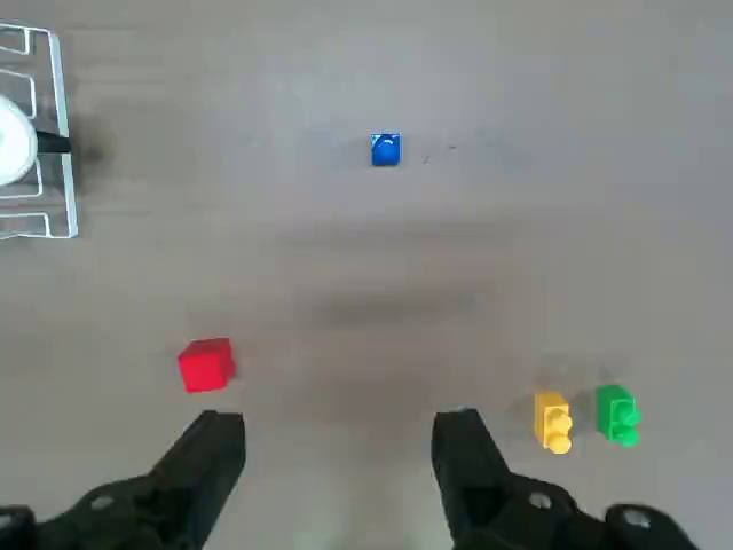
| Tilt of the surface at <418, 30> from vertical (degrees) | 90 |
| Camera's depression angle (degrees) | 76 |
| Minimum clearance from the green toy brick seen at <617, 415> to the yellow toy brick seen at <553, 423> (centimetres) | 5.1 |
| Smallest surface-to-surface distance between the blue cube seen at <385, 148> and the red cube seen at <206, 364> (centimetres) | 28.1 |
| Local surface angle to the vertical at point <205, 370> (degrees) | 88 |
